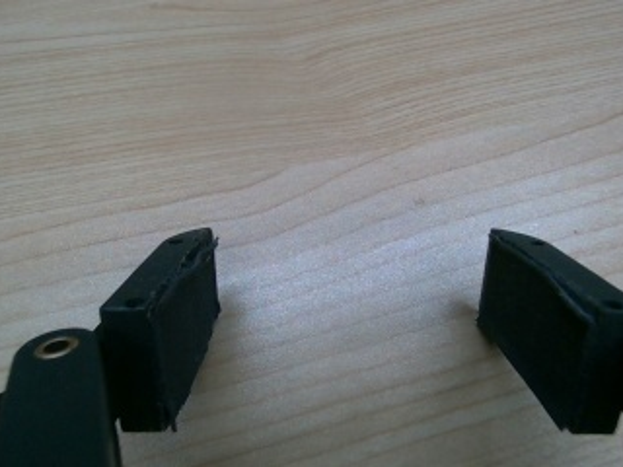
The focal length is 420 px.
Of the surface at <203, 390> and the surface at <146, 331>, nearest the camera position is the surface at <146, 331>.
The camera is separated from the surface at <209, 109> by 143mm.
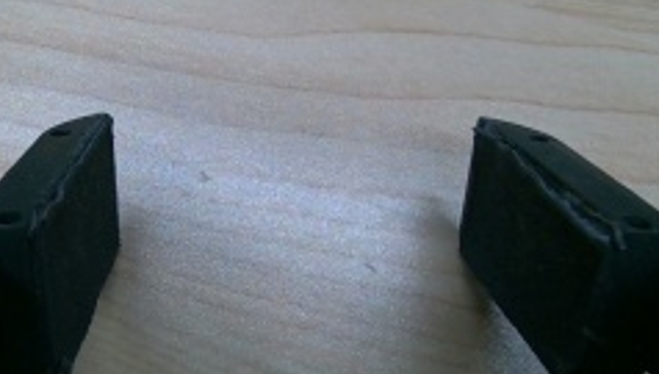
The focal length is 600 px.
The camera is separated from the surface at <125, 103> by 114mm.
